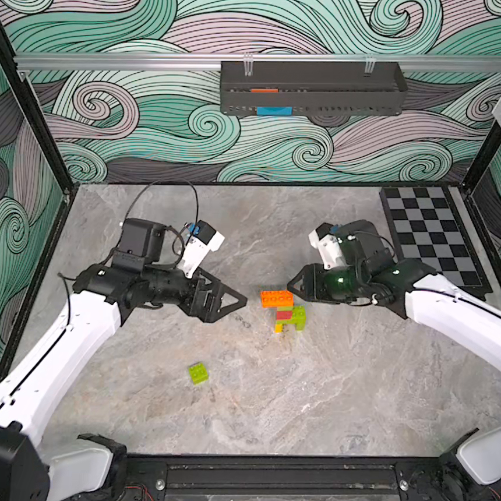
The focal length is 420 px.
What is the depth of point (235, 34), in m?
0.938
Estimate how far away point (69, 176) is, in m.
1.248
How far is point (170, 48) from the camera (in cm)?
95.9
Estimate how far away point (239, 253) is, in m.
1.087
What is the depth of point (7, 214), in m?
0.979
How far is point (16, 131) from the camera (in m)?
1.029
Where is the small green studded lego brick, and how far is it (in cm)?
(198, 374), 87.1 cm
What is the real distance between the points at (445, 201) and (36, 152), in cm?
109.4
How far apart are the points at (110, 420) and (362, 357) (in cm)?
52.4
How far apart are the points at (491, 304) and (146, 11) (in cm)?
101.6
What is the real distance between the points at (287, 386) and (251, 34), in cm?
75.7
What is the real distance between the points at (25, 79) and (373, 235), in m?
0.877
